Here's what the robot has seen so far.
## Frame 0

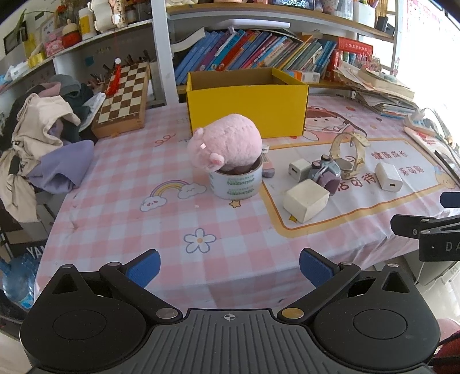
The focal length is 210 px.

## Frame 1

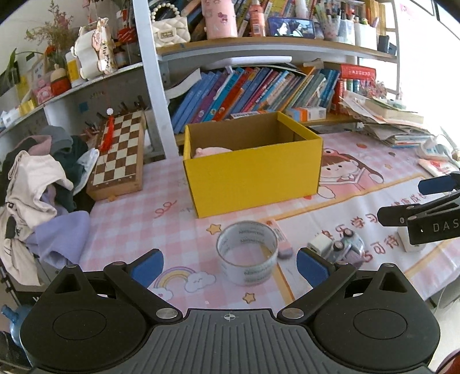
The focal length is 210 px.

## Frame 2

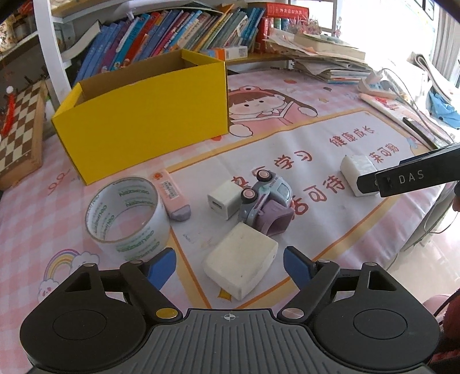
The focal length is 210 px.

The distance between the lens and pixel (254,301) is 17 centimetres.
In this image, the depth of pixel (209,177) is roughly 27 centimetres.
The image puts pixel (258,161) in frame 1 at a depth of 34 centimetres.
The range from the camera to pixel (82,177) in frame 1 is 46 centimetres.
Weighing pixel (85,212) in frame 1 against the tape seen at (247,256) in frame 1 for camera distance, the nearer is the tape seen at (247,256) in frame 1.
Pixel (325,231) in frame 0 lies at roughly 26 centimetres from the camera.
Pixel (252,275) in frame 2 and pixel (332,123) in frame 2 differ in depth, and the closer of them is pixel (252,275) in frame 2.
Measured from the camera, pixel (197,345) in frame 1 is 5 centimetres away.
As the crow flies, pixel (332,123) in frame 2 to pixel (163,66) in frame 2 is 36 centimetres.
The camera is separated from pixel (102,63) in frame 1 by 39 centimetres.
